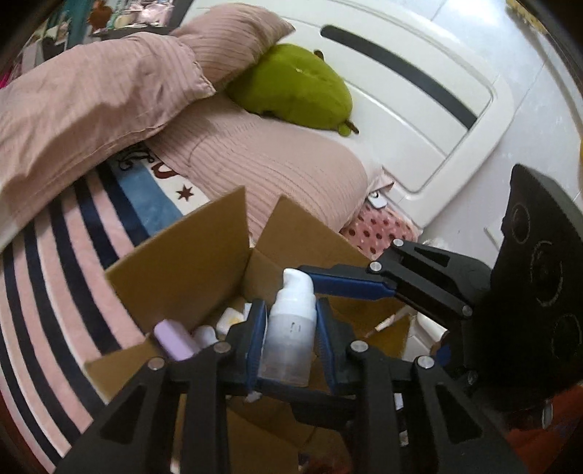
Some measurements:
Q: For the white pump bottle at (x=290, y=328) and the pink pillow at (x=284, y=171), whose distance to the camera is larger? Use a full sentence.
A: From the camera's viewpoint, the farther of the white pump bottle at (x=290, y=328) and the pink pillow at (x=284, y=171) is the pink pillow.
Q: Tell me which of the white headboard at (x=419, y=98) and the point at (x=449, y=266) is more distant from the lens. Use a full sentence.
A: Of the two, the white headboard at (x=419, y=98) and the point at (x=449, y=266), the farther is the white headboard at (x=419, y=98).
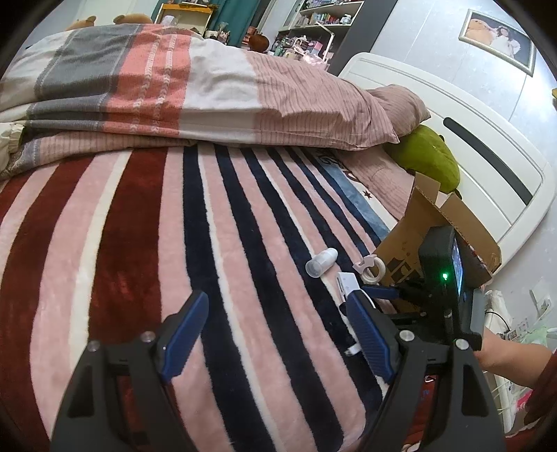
Q: For the bottle at (x=322, y=266) and the pillow at (x=393, y=108), whose distance to the camera is larger? Use a full sentence.
A: From the camera's viewpoint, the farther of the bottle at (x=322, y=266) and the pillow at (x=393, y=108) is the pillow.
Q: Tell me which of the point at (x=213, y=133) and the box at (x=418, y=223) is more distant from the lens. Use a full sentence.
A: Of the two, the point at (x=213, y=133) and the box at (x=418, y=223), the farther is the point at (x=213, y=133).
